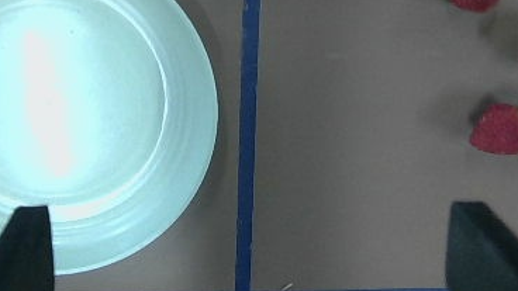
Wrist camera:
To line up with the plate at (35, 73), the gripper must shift left.
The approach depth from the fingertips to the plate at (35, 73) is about 8.5 inches.
